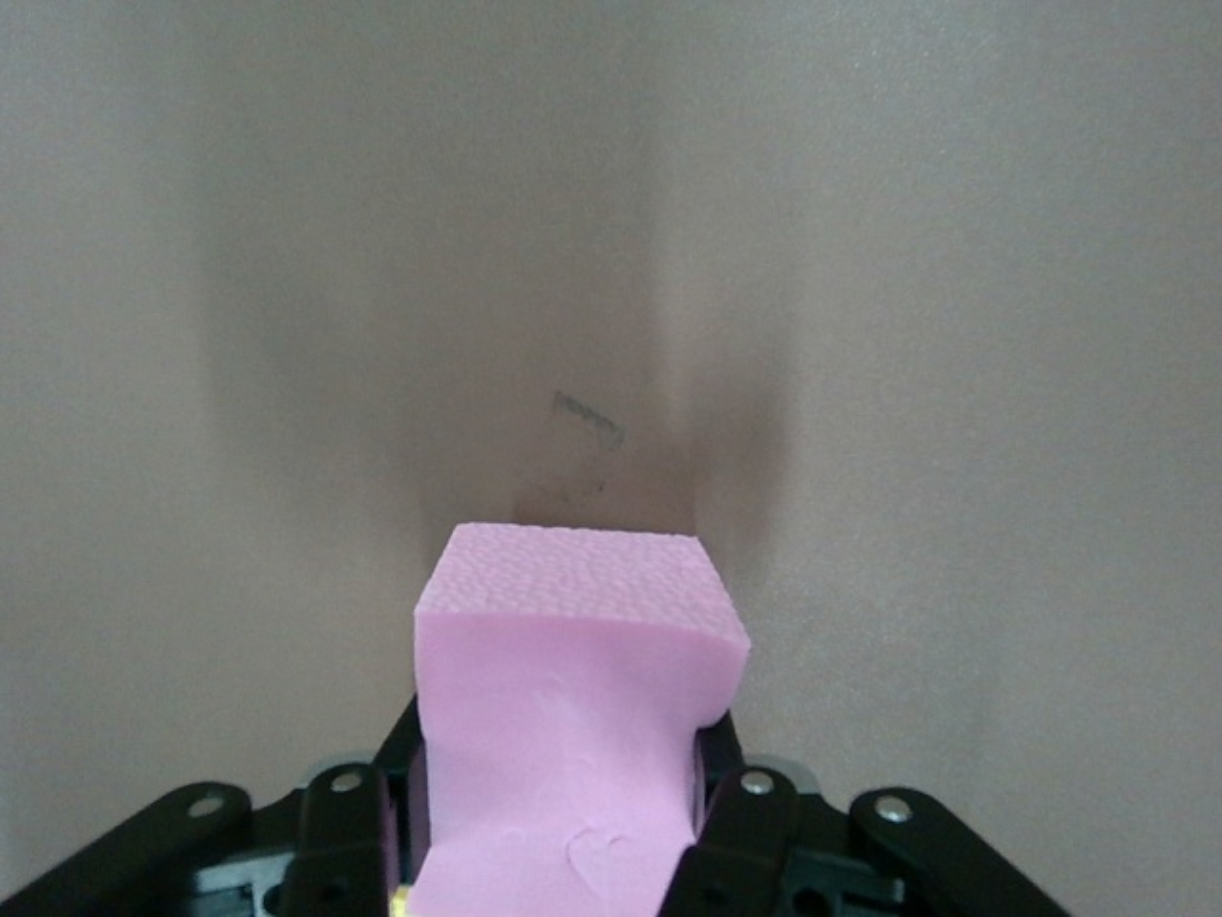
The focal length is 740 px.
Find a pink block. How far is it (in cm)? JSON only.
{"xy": [579, 650], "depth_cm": 12.4}
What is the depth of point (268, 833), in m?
0.110
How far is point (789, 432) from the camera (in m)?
0.178
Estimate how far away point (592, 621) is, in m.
0.123
